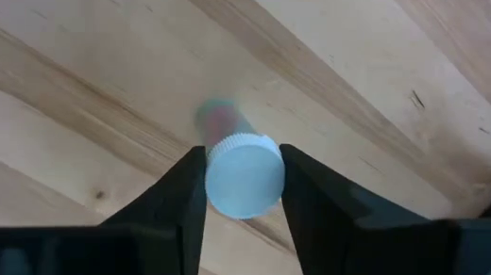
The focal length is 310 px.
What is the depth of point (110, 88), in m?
0.14
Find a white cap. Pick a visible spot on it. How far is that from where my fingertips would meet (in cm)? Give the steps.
Where the fingertips would meet: pixel (249, 161), depth ≈ 10.9 cm
White cap: pixel (245, 170), depth ≈ 8.9 cm
Ahead = object depth − fingertip depth = 8.9 − 10.9 = -2.0 cm
Right of the fingertips ≈ -0.3 cm
Down from the fingertips ≈ -0.1 cm
Total distance = √(ahead² + right² + down²) = √((-2.0)² + (-0.3)² + (-0.1)²) = 2.0 cm
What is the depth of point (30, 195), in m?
0.15
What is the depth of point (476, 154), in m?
0.17
